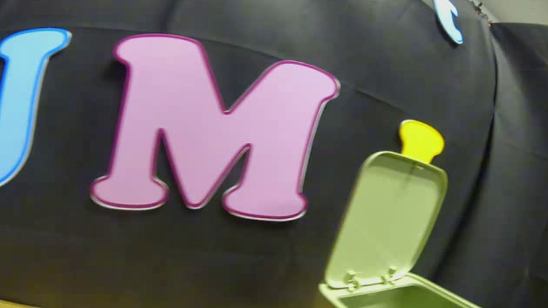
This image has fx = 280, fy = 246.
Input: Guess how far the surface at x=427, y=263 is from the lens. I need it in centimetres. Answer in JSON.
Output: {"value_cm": 71.5}
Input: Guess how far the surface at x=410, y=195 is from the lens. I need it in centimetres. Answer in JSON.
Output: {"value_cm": 36.2}
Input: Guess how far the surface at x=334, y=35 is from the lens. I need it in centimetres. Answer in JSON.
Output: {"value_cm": 48.3}
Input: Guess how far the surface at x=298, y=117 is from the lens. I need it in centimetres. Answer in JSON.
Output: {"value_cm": 47.6}
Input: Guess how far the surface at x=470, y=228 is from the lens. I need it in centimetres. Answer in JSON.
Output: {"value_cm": 72.6}
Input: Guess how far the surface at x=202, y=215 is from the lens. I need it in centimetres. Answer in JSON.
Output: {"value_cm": 44.5}
